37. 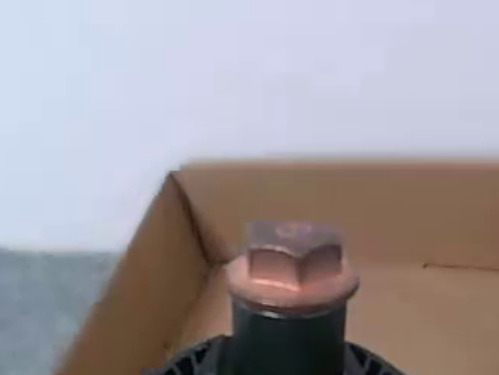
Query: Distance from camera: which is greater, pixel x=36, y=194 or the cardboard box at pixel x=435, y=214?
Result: pixel x=36, y=194
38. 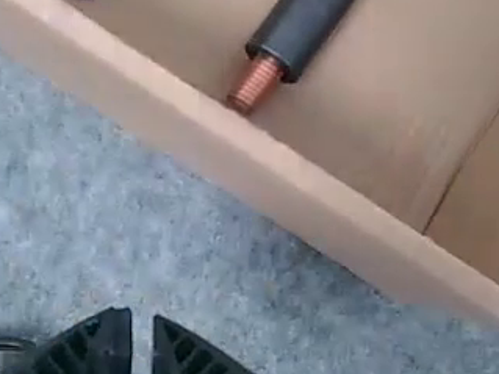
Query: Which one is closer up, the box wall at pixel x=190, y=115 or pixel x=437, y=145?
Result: box wall at pixel x=190, y=115
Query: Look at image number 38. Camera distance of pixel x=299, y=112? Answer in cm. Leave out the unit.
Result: 21.4
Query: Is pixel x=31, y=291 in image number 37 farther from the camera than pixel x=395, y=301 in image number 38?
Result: yes
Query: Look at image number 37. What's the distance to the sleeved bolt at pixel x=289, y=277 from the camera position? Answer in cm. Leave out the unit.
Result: 10.8
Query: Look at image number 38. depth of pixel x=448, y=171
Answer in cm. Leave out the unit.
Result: 22.4
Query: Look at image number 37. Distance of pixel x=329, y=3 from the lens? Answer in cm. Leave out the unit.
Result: 30.8
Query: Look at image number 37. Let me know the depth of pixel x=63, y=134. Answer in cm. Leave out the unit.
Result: 38.8
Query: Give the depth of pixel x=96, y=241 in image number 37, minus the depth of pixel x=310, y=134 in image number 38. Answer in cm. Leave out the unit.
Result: 22.0
